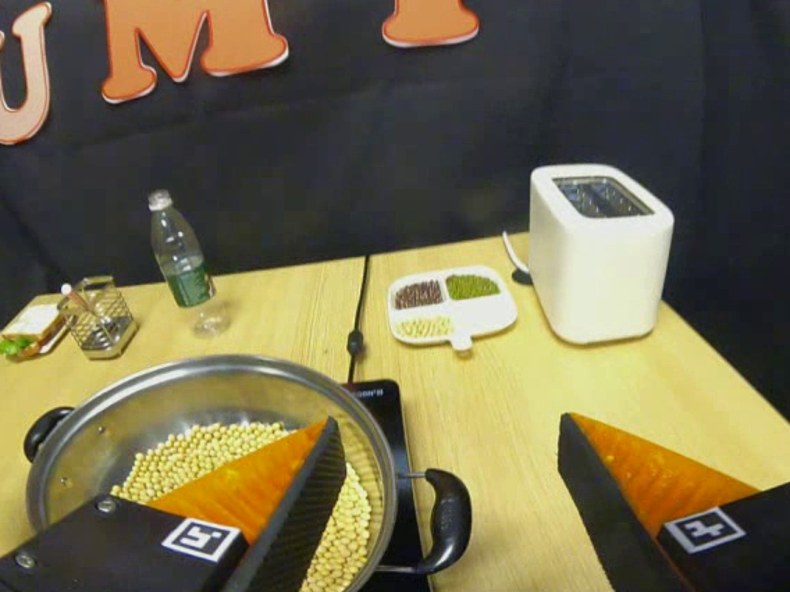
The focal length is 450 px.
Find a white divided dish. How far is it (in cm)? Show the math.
Location: (436, 317)
Opposite edges: (388, 321), (512, 300)
Size in pixels = sqrt((512 - 388)**2 + (321 - 300)**2) = 126 px
Actual size ~ 15.9 cm
Depth = focal length * actual size / size in pixels = 450 * 15.9 / 126 = 56.8 cm
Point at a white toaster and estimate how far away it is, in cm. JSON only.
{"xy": [597, 220], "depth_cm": 41.3}
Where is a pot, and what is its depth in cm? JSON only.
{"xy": [226, 387], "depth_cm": 30.3}
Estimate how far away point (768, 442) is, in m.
0.280
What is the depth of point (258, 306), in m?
0.640
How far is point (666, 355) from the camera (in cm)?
42.7
